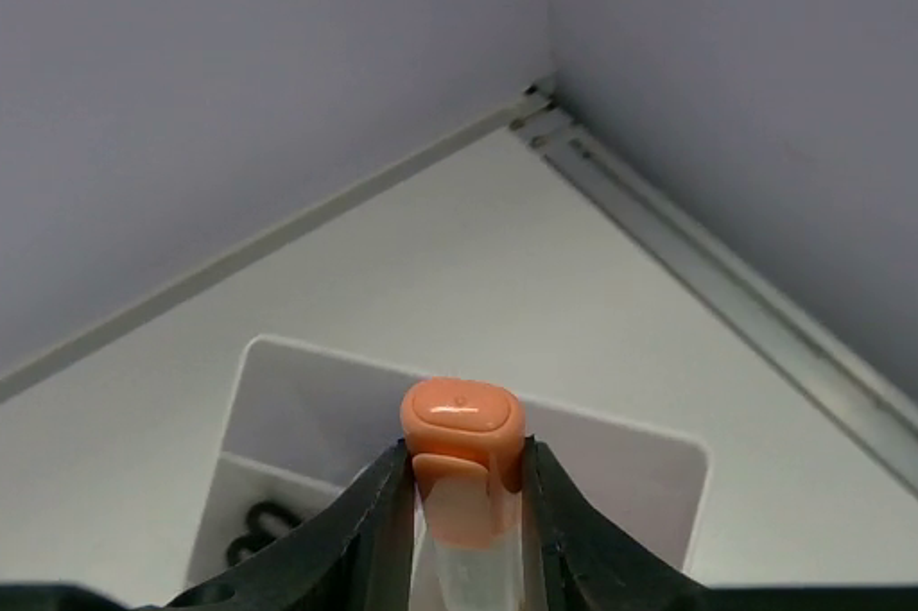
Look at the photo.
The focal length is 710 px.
Estimate the distance from the camera to the orange cap. Give it in centimeters. Reply in plain English. Approximately 13.1 centimeters.
What gripper opening do I need for the orange cap (centimeters)? Reply in plain English. Around 2.0 centimeters across.
